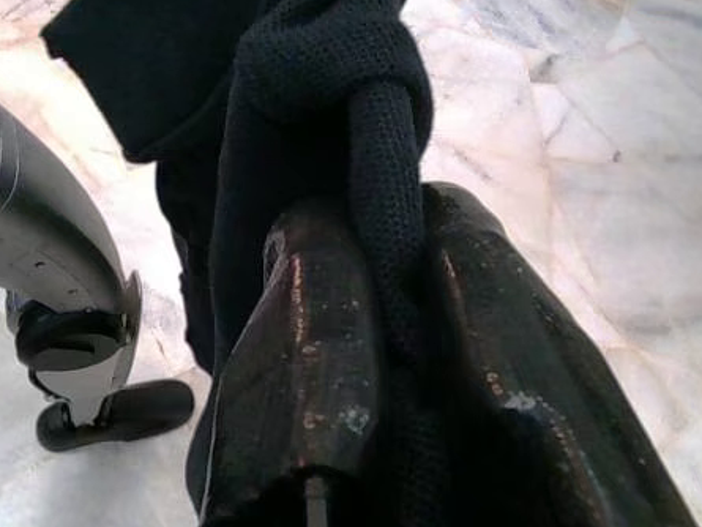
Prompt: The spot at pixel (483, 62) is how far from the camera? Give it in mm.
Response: 1179 mm from the camera.

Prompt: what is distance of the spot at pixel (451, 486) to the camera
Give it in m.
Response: Maybe 0.066 m.

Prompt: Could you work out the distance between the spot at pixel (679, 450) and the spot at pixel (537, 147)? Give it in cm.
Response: Around 51.5 cm, point to point.

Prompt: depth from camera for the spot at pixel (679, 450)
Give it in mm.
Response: Somewhere near 905 mm.

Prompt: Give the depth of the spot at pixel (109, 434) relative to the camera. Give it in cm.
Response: I'd say 70.2 cm.

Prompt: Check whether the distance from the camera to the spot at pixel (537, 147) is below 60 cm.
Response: no

